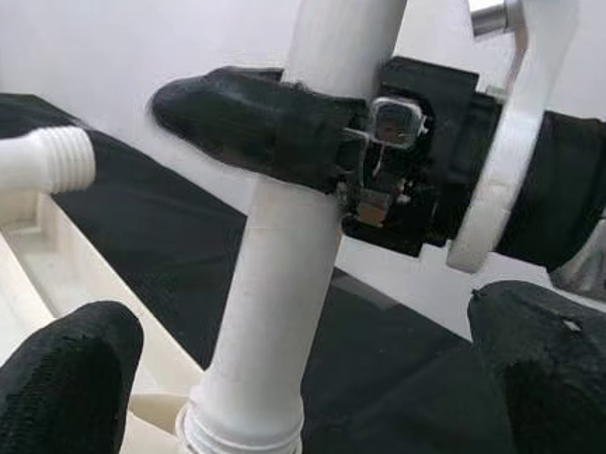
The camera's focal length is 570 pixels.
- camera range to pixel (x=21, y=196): 37.8 cm
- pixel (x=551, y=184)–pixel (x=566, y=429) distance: 9.6 cm
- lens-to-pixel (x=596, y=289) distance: 15.9 cm
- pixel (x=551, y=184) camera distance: 15.5 cm
